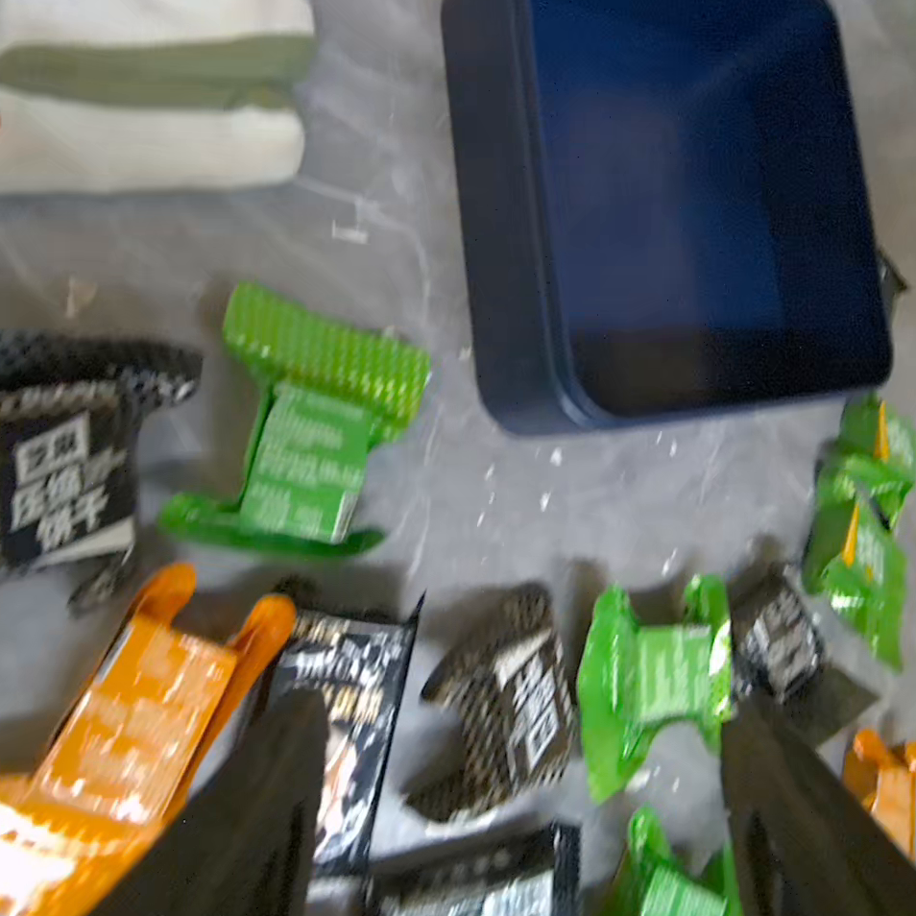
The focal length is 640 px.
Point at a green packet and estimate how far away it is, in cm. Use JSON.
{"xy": [338, 378], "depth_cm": 22.2}
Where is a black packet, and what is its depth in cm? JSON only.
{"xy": [479, 899], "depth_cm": 20.9}
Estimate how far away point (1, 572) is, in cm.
16.0
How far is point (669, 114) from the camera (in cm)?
32.6
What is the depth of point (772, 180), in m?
0.348
